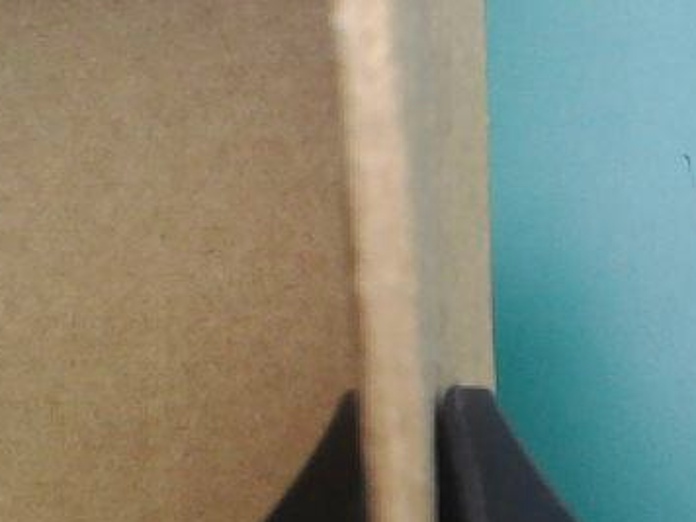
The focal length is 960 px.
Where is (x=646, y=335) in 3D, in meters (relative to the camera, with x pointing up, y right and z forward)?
(-0.026, 0.104, 0.334)

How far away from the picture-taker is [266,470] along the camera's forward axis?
0.176 m

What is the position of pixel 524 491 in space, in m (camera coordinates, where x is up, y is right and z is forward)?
(-0.022, 0.017, 0.093)

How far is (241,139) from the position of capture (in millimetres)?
165

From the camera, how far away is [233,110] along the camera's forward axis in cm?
16.5

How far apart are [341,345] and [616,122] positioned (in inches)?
8.61

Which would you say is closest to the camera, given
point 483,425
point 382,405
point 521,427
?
point 382,405

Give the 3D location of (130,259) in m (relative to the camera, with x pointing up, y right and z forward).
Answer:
(0.000, -0.038, 0.172)

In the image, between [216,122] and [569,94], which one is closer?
[216,122]

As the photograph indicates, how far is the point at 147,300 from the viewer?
17.3cm

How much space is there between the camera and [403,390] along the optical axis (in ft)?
0.282

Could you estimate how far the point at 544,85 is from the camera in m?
0.363

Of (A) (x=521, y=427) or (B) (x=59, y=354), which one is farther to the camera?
(A) (x=521, y=427)

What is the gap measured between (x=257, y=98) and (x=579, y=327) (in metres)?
0.209

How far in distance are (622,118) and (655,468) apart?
12.5cm

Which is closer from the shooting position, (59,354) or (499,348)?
(59,354)

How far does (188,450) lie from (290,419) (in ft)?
0.063

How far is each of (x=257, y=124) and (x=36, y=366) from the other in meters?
0.059

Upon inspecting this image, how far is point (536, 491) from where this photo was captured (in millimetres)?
93

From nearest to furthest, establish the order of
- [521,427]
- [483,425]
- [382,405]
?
[382,405]
[483,425]
[521,427]

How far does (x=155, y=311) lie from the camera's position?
0.173 meters

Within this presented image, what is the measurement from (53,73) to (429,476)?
110 mm

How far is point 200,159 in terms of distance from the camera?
0.167 meters
